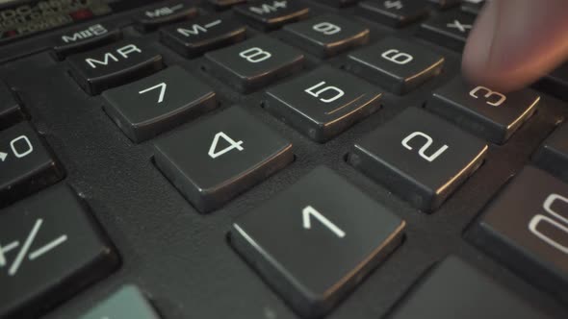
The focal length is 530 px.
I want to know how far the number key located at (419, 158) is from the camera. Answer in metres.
0.065
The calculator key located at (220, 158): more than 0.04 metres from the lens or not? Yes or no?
yes
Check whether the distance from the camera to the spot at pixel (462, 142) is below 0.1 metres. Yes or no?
yes
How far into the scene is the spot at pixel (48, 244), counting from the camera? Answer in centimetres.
5.5
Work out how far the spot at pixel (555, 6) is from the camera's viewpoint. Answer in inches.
2.7
